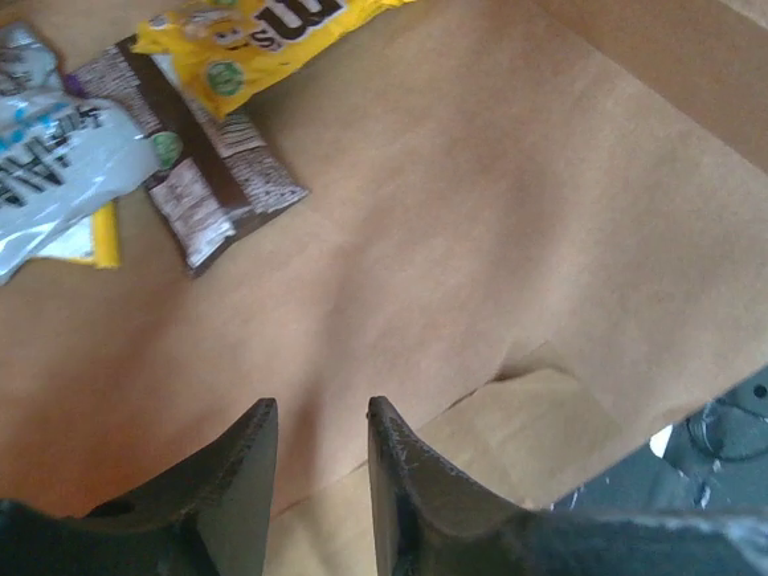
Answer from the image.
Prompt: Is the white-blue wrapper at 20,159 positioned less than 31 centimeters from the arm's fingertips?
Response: yes

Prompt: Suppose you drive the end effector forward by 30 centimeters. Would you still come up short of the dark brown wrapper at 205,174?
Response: no

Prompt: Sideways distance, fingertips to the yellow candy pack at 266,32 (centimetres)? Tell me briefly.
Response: 2.8 centimeters to the left or so.

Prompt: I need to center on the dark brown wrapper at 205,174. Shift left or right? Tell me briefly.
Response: Left, I think.

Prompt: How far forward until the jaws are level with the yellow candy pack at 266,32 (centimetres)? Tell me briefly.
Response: About 16.7 centimeters.

